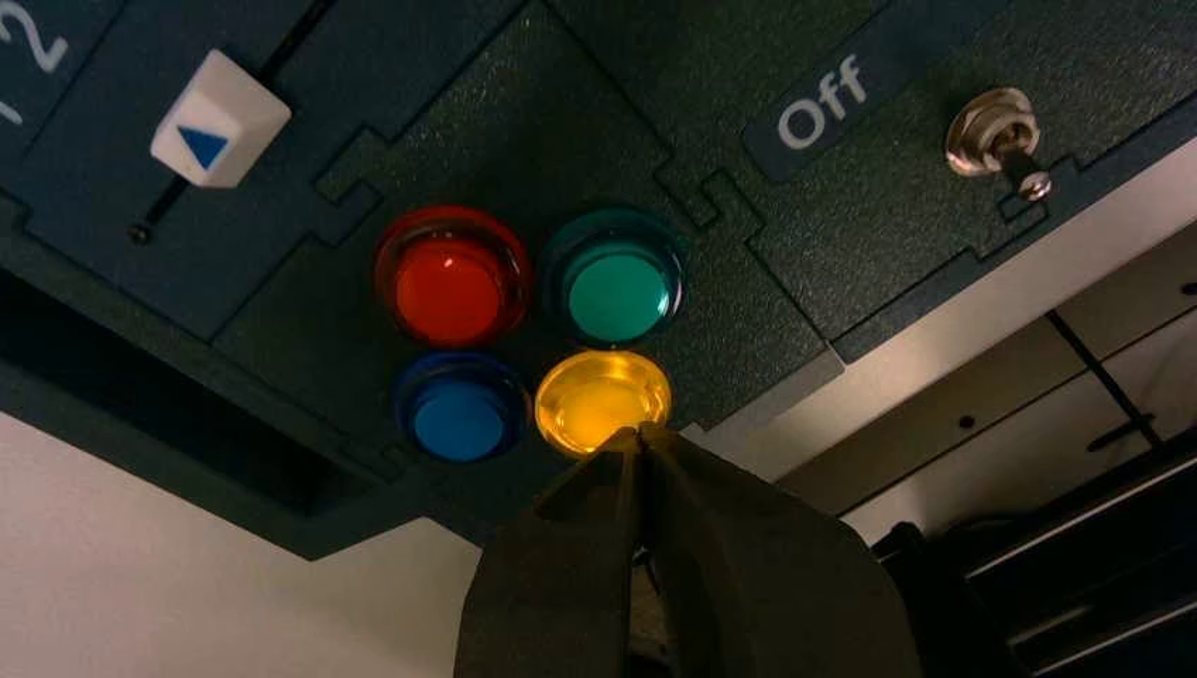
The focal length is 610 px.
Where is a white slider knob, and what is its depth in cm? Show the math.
Pixel: (220, 117)
Opposite edges: (181, 176), (254, 79)
Span in pixels = √((254 − 181)² + (176 − 79)²) = 121 px
Actual span ≈ 2.0 cm
Depth = focal length × actual span ÷ span in pixels = 610 × 2.0 ÷ 121 = 10.1 cm
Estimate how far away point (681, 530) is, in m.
0.100
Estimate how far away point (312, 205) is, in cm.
11.7
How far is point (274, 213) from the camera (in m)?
0.118
